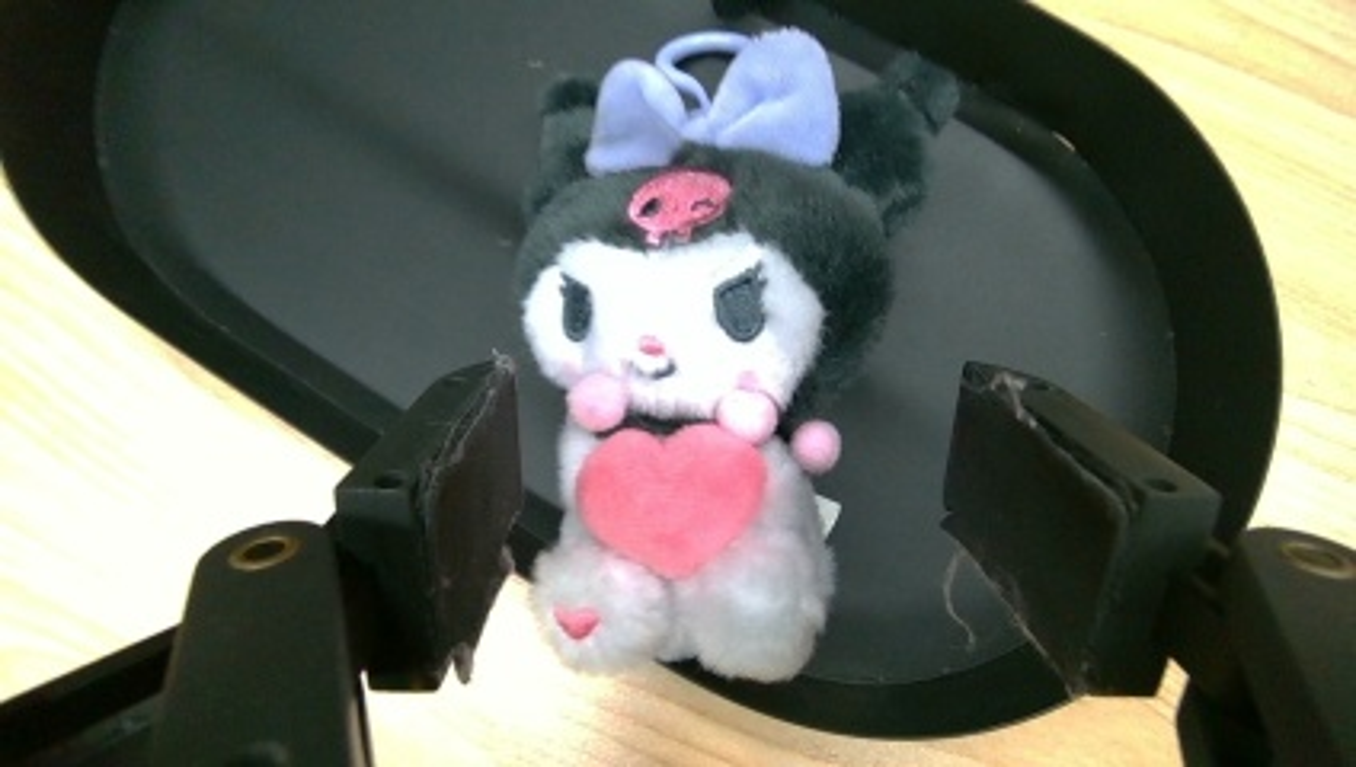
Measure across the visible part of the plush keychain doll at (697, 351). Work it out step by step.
True span ≈ 6.3 cm
Endpoints: (523, 313), (845, 383)
Span in pixels = √((845 − 523)² + (383 − 313)²) = 330 px
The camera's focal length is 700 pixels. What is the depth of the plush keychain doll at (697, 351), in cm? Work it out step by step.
Depth = focal length × true span / span in pixels = 700 × 6.3 / 330 = 13.4 cm
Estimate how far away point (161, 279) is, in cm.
18.1
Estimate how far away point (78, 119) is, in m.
0.182
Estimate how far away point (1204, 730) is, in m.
0.062
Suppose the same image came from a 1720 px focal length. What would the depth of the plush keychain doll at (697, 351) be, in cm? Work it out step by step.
Depth = focal length × true span / span in pixels = 1720 × 6.3 / 330 = 32.8 cm
